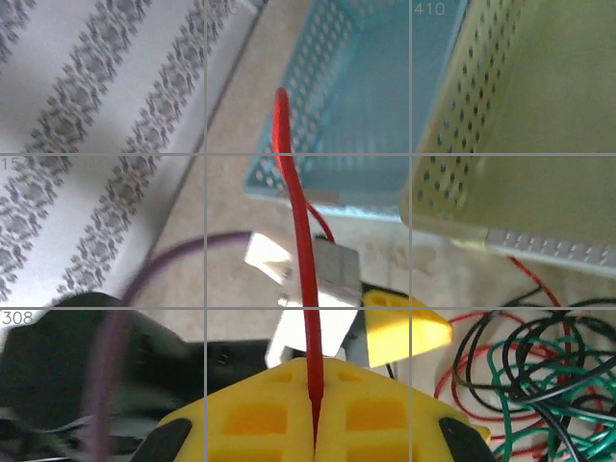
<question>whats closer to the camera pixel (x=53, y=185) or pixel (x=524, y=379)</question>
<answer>pixel (x=524, y=379)</answer>
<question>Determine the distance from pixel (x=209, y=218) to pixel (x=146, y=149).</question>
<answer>235 mm</answer>
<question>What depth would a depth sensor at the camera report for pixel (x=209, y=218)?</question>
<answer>607 mm</answer>
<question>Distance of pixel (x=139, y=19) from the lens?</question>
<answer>668 mm</answer>
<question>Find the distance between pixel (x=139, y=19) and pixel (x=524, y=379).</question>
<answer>777 mm</answer>
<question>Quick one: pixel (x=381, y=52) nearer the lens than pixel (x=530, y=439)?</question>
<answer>no</answer>
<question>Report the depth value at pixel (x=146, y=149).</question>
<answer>723 mm</answer>
